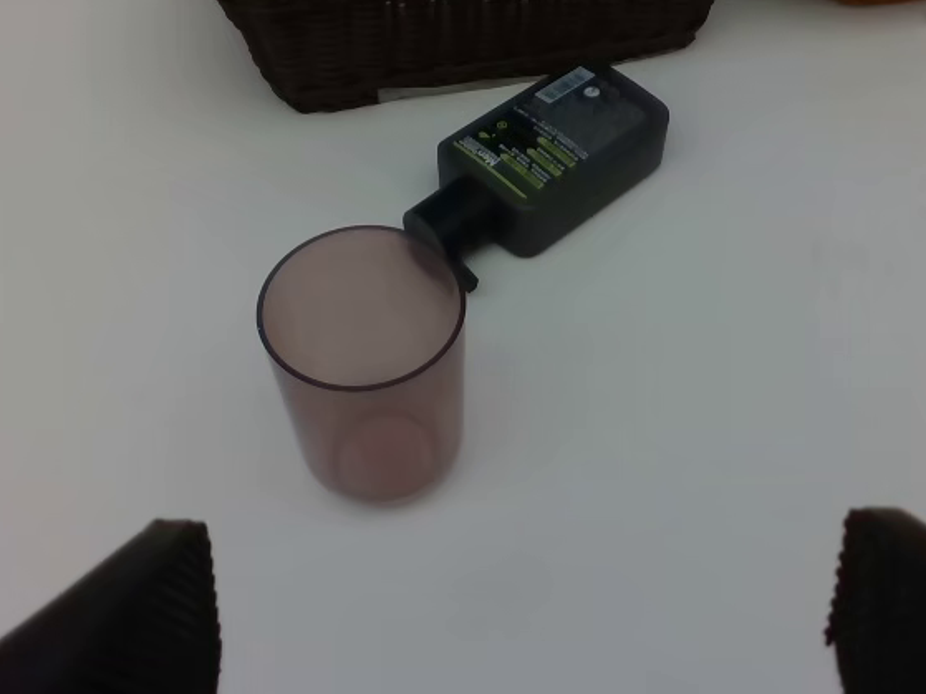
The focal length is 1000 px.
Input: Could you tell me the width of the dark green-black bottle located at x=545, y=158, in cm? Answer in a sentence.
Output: Measured across, the dark green-black bottle located at x=545, y=158 comes to 6.8 cm.
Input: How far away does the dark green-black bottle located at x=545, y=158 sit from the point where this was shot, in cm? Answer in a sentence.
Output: The depth of the dark green-black bottle located at x=545, y=158 is 45.7 cm.
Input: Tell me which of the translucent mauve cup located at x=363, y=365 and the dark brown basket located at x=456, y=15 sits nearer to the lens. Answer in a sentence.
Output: In the comparison between the translucent mauve cup located at x=363, y=365 and the dark brown basket located at x=456, y=15, the closer to the camera is the translucent mauve cup.
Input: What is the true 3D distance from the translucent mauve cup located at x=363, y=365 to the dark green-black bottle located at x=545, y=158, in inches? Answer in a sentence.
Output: The translucent mauve cup located at x=363, y=365 and the dark green-black bottle located at x=545, y=158 sit about 5.3 in from each other.
